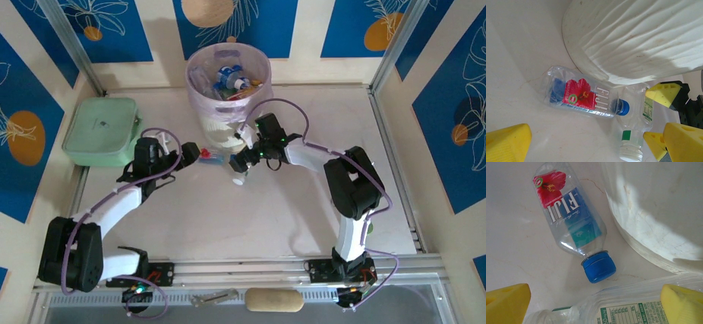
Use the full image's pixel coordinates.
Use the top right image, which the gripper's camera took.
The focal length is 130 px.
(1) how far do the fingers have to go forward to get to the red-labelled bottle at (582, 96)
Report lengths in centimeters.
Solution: Roughly 8.6 centimeters.
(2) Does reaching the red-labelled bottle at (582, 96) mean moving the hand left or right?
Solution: That's left.
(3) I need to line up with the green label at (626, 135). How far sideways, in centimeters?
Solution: About 5.7 centimeters to the right, I think.
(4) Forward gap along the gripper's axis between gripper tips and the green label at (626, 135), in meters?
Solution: Around 0.111 meters to go.
